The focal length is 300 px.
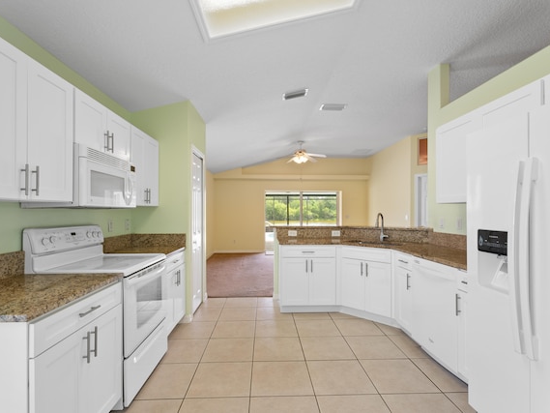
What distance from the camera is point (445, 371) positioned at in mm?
2449

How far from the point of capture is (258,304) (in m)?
4.21

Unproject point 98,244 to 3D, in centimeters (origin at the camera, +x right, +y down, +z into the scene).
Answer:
(-162, 34, 277)

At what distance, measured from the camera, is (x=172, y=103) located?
3.55 metres

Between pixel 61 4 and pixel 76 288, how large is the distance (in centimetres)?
165

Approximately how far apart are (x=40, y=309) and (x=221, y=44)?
2.27 m

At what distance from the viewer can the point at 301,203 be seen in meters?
9.84

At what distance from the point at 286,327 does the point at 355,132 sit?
14.9ft

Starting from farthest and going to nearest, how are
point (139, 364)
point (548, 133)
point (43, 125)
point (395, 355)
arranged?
point (395, 355) → point (139, 364) → point (43, 125) → point (548, 133)

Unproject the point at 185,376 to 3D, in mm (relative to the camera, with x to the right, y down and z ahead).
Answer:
(-705, 1333, 2381)

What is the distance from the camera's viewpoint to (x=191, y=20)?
2188 mm

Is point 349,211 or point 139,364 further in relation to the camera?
point 349,211

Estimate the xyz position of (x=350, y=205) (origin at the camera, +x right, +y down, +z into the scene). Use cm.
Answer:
(239, -3, 968)

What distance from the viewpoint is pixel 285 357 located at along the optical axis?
8.85 feet

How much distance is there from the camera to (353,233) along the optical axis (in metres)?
4.29

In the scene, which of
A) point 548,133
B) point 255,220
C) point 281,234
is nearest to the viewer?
point 548,133

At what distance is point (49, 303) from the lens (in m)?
1.33

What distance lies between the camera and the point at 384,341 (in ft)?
9.87

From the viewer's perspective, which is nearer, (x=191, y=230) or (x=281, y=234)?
(x=191, y=230)

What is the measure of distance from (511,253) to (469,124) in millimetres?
1474

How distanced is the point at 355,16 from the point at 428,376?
295cm

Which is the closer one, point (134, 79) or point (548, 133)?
point (548, 133)

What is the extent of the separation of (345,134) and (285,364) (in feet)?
17.4
